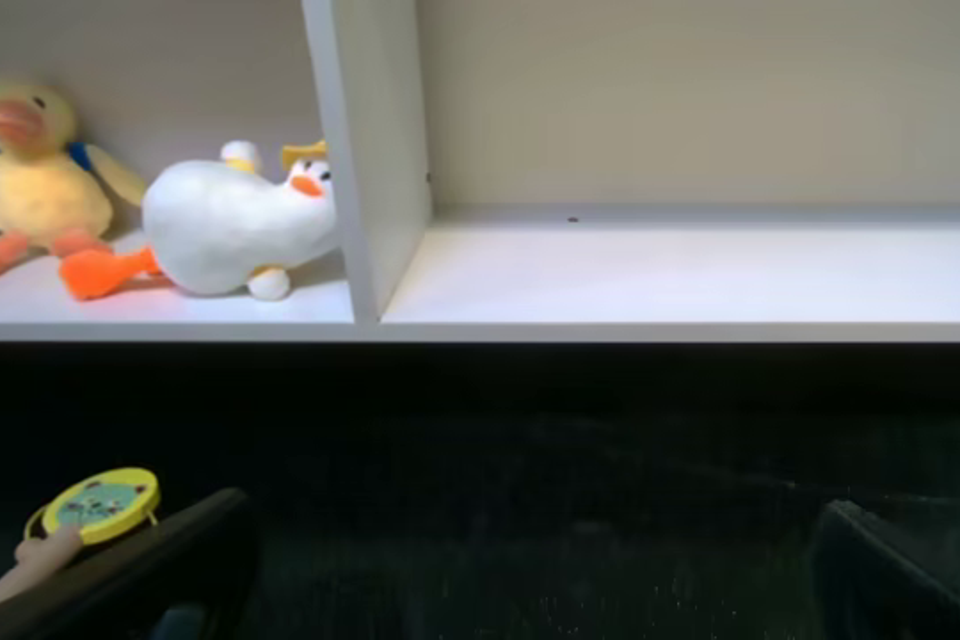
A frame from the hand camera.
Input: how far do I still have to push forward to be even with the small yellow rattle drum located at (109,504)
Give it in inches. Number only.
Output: 5.4
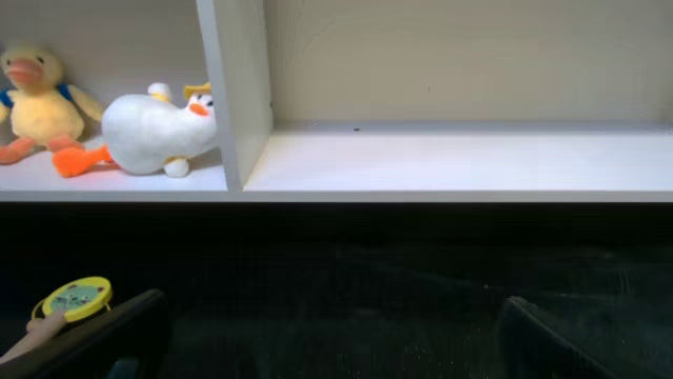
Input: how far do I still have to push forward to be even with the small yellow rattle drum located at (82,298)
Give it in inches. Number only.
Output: 5.4
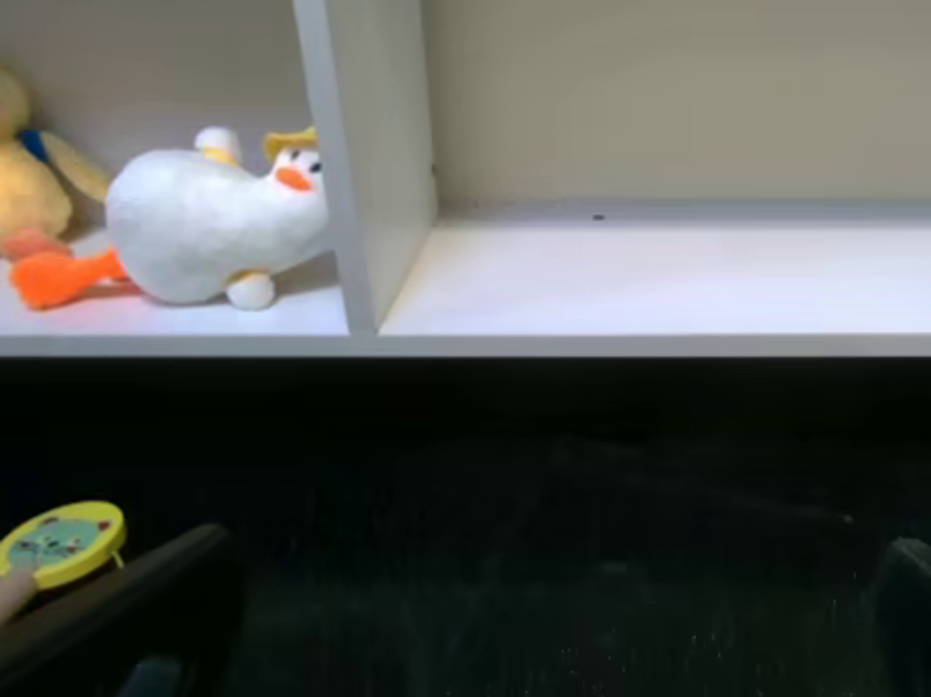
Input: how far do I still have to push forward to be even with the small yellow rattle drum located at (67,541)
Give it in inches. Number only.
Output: 5.4
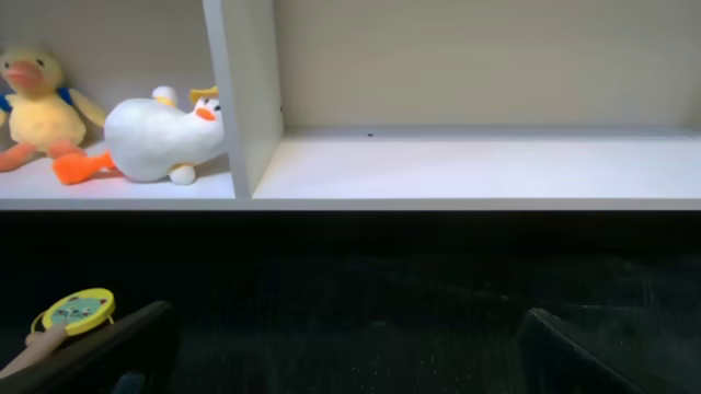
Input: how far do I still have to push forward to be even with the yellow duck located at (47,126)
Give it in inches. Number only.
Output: 11.6
